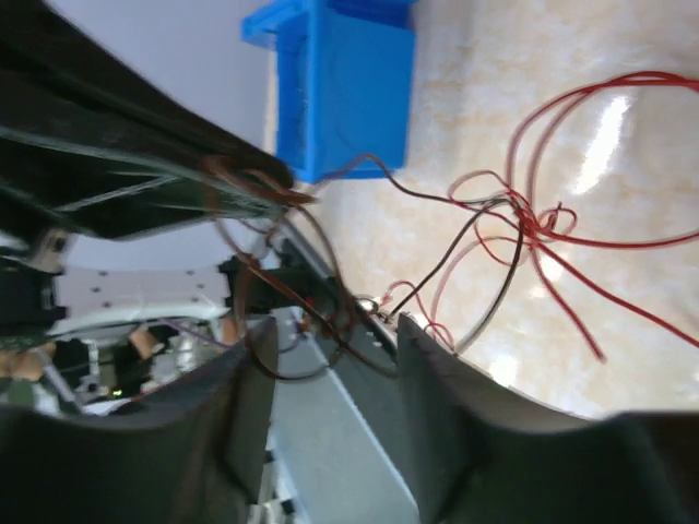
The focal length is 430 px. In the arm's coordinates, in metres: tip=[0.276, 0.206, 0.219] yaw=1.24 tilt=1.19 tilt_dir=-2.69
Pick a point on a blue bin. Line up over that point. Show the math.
Blue bin: at (339, 87)
Where the gripper would land: (641, 275)
Gap right in the image ≈ -0.213 m
Gap up in the image ≈ 0.139 m
Image right, in the arm's axes = (cos(yaw), sin(yaw)) = (cos(1.24), sin(1.24)) = (0.325, 0.946)
Image up, in the arm's axes = (-sin(yaw), cos(yaw)) = (-0.946, 0.325)
Move = gap right × image right + gap up × image up = -0.213 × (0.325, 0.946) + 0.139 × (-0.946, 0.325) = (-0.201, -0.156) m
Target = tip + move = (0.276, 0.206) + (-0.201, -0.156) = (0.075, 0.050) m
Distance to move = √((-0.201)² + (-0.156)²) = 0.254 m
Already lined up (within 0.02 m)? 0.254 ≥ 0.02, so no
